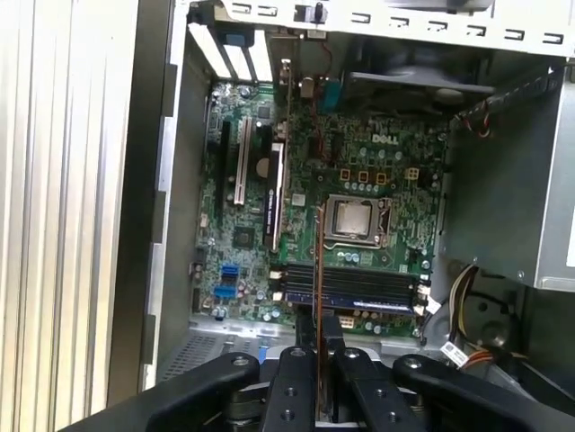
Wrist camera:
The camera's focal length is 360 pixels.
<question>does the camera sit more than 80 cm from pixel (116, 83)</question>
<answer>no</answer>
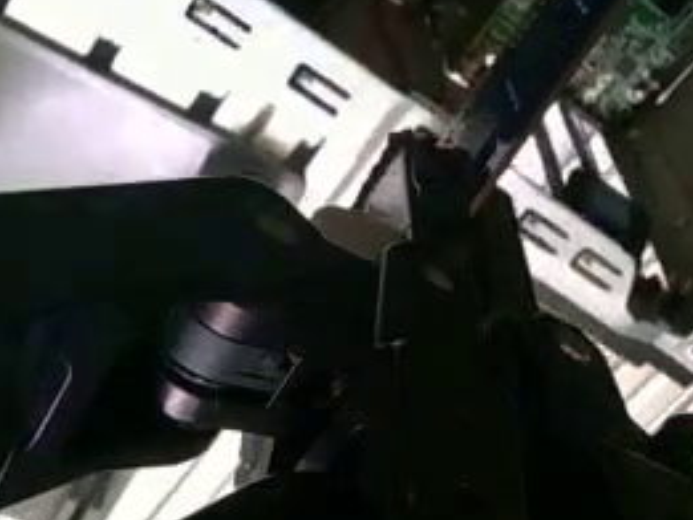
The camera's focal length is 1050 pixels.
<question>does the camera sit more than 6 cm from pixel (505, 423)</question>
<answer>yes</answer>
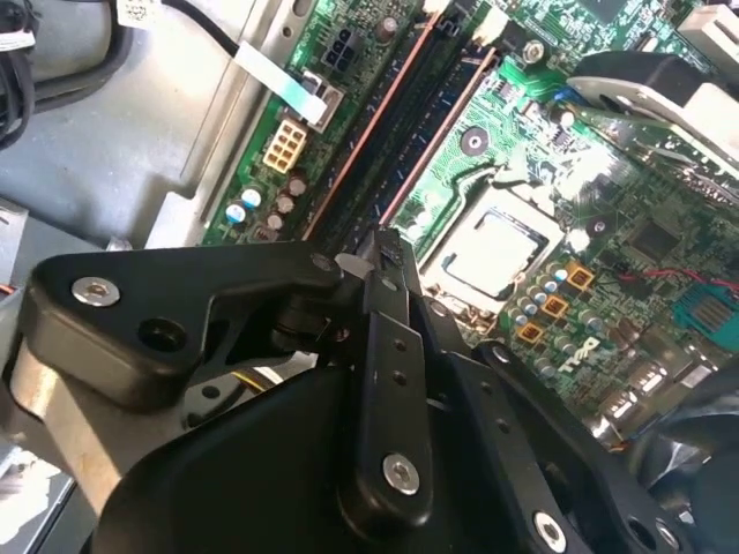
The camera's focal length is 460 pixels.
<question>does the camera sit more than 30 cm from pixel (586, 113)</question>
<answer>no</answer>
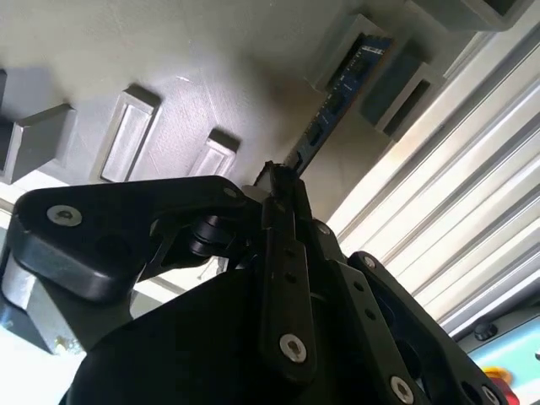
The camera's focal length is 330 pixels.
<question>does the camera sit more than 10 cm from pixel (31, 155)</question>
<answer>yes</answer>
